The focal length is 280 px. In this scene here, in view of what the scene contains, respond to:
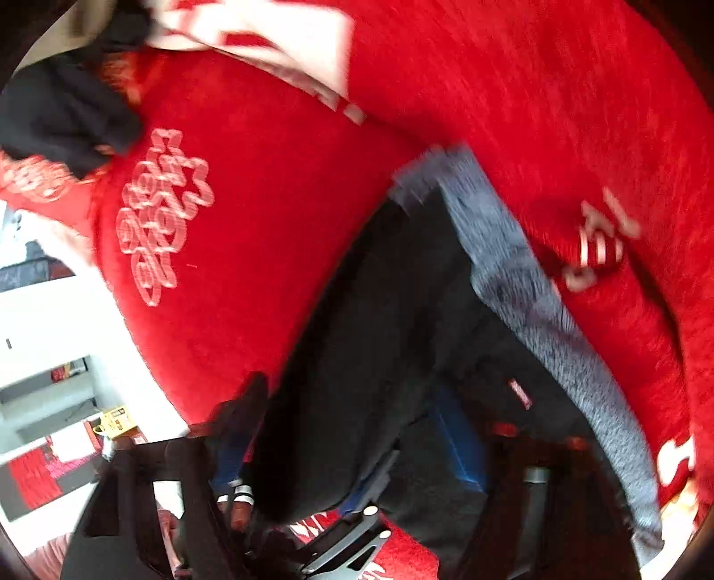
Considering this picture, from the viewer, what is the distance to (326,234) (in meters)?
0.170

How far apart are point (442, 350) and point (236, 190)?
0.183 metres

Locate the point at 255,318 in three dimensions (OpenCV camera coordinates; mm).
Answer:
(-74, 12, 203)

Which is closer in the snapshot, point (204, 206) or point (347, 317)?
point (347, 317)

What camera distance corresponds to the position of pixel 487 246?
0.125 metres

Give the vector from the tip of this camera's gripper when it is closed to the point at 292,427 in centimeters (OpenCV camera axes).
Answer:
(-3.3, 3.0, 0.5)

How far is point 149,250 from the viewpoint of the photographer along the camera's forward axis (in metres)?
0.238

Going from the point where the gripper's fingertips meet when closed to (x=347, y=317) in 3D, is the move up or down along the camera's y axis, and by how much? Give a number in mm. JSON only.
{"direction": "up", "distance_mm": 29}

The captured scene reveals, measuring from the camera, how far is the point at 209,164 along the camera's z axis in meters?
0.192

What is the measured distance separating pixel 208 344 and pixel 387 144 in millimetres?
218

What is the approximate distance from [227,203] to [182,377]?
0.630ft

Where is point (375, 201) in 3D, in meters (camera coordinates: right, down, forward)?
(0.014, -0.060, 0.156)

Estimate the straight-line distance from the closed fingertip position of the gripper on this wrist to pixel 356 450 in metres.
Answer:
0.051

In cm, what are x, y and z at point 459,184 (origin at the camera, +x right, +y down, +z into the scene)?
(5.3, -5.8, 12.0)

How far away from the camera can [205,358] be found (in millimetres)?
232

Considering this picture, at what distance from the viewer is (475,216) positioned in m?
0.123

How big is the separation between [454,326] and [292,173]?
141 millimetres

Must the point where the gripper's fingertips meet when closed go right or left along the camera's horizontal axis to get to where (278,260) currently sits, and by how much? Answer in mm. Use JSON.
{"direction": "left", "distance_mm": 52}

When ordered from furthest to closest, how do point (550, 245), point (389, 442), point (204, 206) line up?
point (204, 206) → point (389, 442) → point (550, 245)

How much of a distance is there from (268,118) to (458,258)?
6.64 inches

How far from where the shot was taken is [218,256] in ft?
0.668

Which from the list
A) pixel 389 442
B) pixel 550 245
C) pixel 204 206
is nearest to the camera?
pixel 550 245

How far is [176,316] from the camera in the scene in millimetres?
236

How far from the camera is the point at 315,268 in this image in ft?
0.581

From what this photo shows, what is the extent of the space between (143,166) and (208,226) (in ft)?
0.508

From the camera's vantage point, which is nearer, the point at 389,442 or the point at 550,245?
the point at 550,245

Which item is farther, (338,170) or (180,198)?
(180,198)
